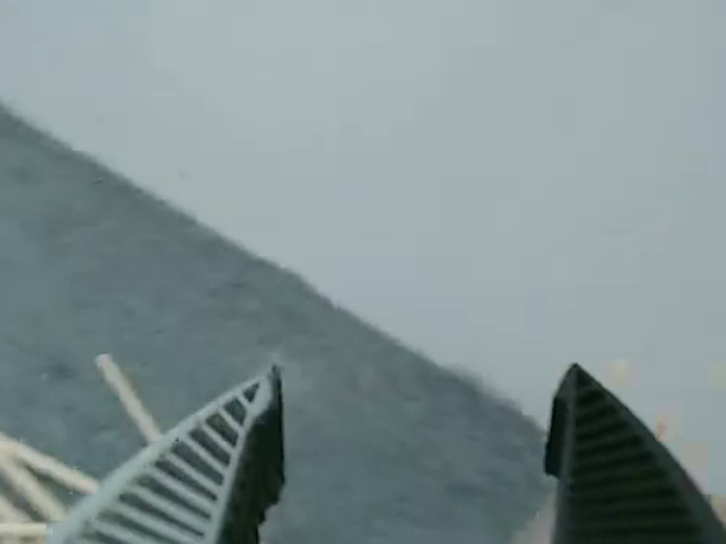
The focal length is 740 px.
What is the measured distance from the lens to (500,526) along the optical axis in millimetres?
469

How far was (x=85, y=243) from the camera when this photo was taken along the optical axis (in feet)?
1.73

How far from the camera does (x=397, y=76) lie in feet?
1.69

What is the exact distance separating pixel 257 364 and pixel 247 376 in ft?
0.05

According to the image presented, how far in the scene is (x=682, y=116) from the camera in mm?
471

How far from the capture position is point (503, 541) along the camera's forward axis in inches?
18.10

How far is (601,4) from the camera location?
1.505 ft

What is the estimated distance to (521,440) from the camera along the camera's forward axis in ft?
1.81

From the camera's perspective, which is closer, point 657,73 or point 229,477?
point 229,477

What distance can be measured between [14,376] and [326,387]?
19.3 cm

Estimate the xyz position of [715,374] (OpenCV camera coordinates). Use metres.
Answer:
(0.250, 0.073, 0.534)

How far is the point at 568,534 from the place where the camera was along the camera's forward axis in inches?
3.45

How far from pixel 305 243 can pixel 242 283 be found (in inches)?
2.40

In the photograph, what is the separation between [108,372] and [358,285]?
21.7 centimetres

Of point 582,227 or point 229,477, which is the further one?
point 582,227

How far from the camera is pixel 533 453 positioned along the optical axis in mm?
548

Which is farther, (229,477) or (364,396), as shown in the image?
(364,396)

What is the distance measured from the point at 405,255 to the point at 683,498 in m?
0.48

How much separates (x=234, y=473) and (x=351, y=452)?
0.38 m

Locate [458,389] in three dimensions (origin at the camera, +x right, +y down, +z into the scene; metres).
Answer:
(0.073, 0.089, 0.569)

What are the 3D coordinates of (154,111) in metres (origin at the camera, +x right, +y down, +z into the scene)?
(-0.162, -0.125, 0.581)
